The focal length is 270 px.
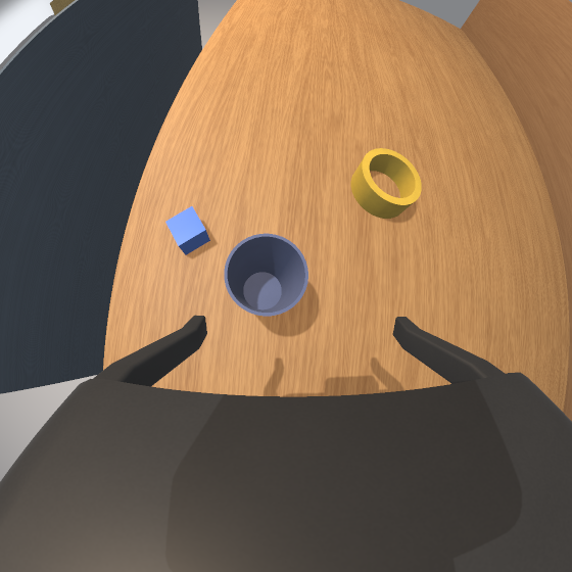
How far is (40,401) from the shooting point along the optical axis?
3.081ft

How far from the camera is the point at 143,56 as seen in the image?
58.9 cm

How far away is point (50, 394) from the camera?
37.84 inches

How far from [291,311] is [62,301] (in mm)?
605

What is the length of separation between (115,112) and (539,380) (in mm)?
1302

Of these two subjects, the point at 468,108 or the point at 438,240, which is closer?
the point at 438,240

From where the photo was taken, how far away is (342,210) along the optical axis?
37.5cm

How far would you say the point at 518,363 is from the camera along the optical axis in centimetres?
37.4

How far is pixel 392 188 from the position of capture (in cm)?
39.5

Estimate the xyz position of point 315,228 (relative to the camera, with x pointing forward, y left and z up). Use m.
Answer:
(0.364, -0.040, 0.079)

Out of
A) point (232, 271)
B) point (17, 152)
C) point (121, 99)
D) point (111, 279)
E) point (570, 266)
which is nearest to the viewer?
point (232, 271)

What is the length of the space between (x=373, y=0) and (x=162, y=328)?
1.317 m

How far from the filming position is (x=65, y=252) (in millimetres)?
520

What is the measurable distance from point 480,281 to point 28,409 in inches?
78.76

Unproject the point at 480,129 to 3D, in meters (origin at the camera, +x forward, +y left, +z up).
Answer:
(0.480, -0.495, 0.399)

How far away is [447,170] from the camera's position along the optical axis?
1.395ft

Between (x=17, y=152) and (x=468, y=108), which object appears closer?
(x=17, y=152)
